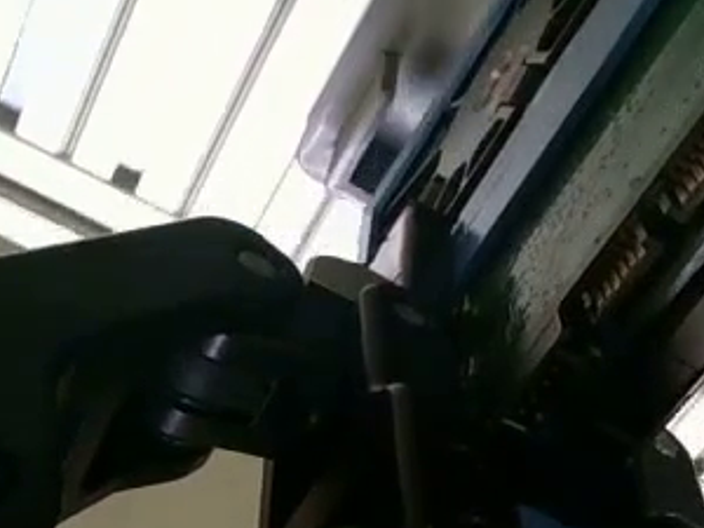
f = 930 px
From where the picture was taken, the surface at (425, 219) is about 16 centimetres away.
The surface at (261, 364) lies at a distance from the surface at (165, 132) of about 22 centimetres.
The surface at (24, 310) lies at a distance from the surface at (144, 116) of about 23 centimetres.
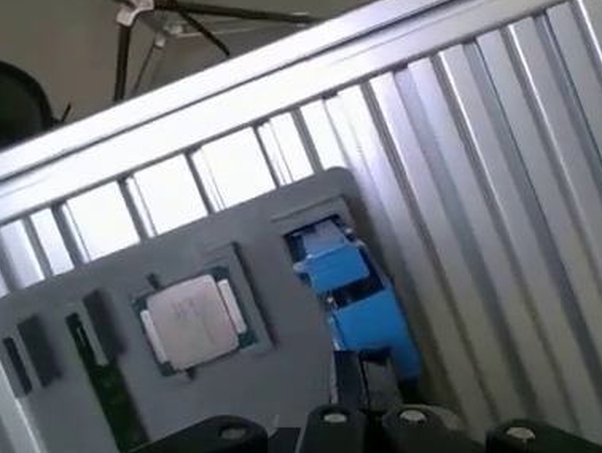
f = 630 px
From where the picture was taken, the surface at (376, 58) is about 34 centimetres away.
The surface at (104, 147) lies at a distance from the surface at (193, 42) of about 74 centimetres.
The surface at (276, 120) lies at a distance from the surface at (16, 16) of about 94 centimetres.
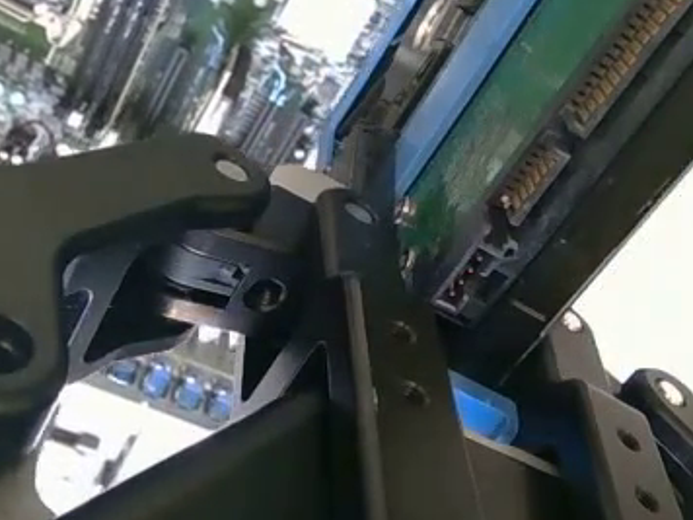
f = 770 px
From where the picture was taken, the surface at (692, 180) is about 55 centimetres away.
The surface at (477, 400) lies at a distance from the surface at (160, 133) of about 43 centimetres.
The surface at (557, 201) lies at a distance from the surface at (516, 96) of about 2 centimetres.
